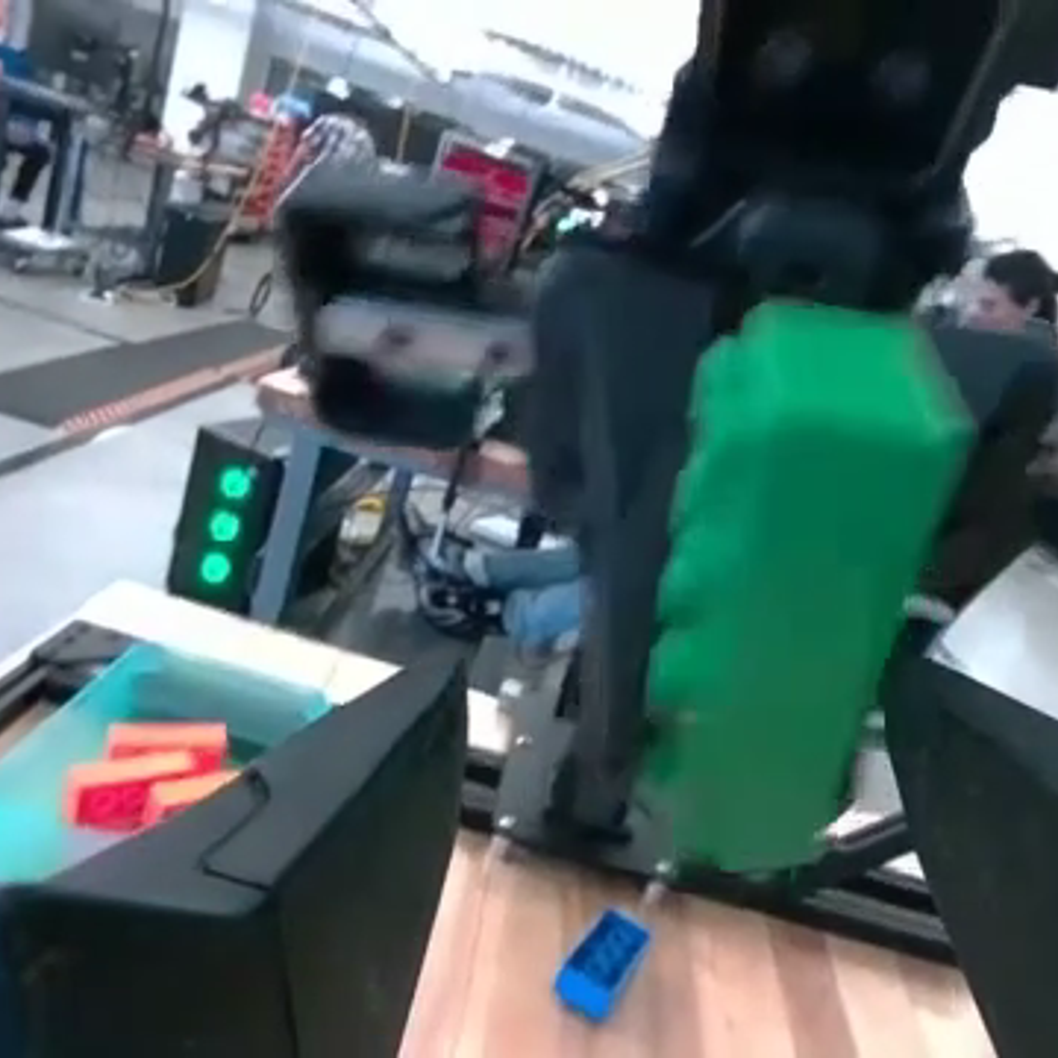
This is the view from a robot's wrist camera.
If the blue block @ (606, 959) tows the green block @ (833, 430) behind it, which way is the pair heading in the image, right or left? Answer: left
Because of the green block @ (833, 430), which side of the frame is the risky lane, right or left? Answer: right
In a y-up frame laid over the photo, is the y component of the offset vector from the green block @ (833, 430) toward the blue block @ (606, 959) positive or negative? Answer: negative
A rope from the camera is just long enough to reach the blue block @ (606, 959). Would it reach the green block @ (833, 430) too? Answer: yes
